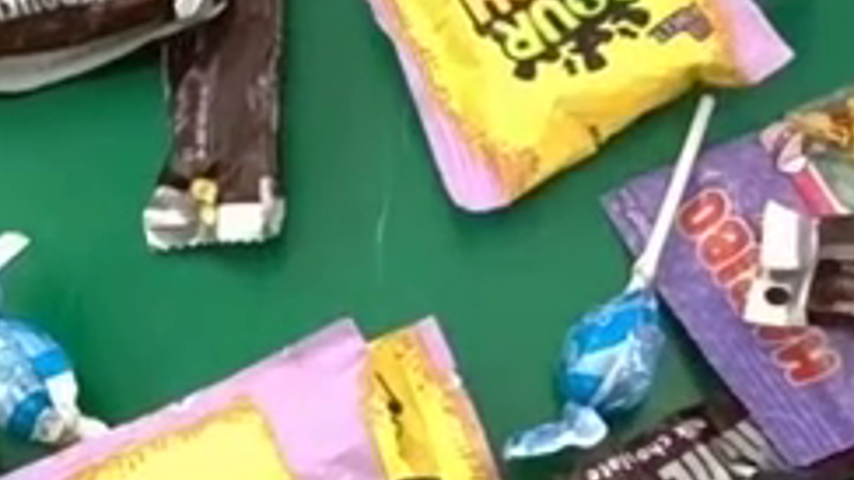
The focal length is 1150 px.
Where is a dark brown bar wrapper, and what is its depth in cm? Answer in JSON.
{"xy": [215, 208], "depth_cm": 23.8}
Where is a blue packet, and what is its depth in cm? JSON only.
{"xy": [12, 376], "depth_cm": 21.8}
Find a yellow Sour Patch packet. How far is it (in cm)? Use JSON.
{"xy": [565, 8], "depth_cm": 24.4}
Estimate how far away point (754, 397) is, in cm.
21.9
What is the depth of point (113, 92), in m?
0.26
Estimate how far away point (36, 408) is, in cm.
21.8
